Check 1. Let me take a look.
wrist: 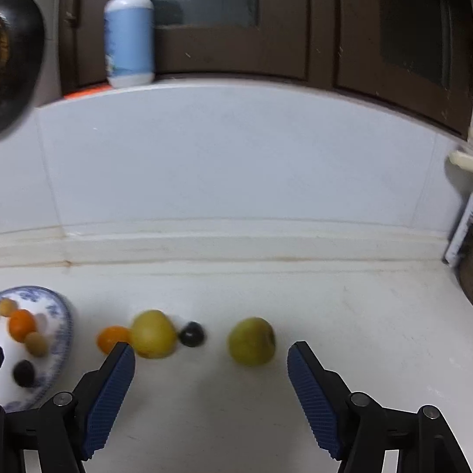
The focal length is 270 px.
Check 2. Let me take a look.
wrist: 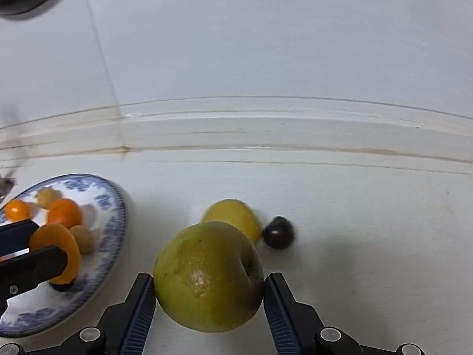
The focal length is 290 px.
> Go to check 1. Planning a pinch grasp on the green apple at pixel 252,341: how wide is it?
Maybe 0.046 m.
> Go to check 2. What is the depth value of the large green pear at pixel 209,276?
Looks like 0.103 m.
